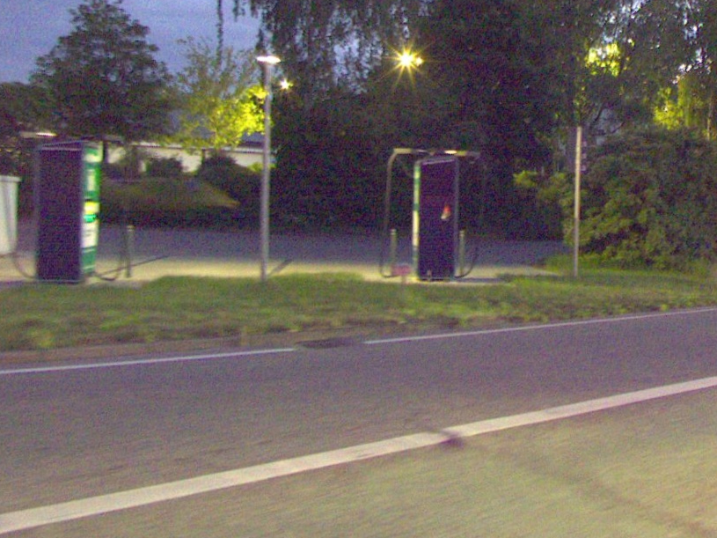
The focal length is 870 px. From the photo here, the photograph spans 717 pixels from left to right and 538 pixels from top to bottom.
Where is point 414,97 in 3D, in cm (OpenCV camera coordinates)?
(223, -641, 3357)

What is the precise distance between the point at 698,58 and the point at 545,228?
96.7 feet

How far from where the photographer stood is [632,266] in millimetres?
19866

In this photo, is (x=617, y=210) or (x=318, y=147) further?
(x=318, y=147)

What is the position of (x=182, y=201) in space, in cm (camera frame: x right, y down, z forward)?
(-630, -242, 3274)

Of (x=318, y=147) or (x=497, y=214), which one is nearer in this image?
(x=318, y=147)

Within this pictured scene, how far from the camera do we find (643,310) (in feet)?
42.5

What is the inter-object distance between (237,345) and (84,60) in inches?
1557

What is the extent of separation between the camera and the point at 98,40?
145 ft

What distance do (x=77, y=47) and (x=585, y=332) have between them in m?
40.7

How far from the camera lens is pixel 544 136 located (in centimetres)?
4023

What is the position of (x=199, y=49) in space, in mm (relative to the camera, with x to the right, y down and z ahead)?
(-12520, -16896, 70844)

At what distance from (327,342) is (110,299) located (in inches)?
153

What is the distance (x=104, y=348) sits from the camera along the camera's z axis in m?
9.12

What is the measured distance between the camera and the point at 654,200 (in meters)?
20.2

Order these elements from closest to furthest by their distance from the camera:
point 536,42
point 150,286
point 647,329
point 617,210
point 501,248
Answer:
point 647,329 < point 150,286 < point 617,210 < point 501,248 < point 536,42

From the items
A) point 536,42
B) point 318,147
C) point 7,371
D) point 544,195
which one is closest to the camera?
point 7,371

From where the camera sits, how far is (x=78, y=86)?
42.8 metres

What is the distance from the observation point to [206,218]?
3244 centimetres

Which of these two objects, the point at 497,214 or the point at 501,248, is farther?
the point at 497,214

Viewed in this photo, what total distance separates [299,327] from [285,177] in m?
23.5

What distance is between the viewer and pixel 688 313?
12.4m

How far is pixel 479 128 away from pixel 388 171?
3743 millimetres
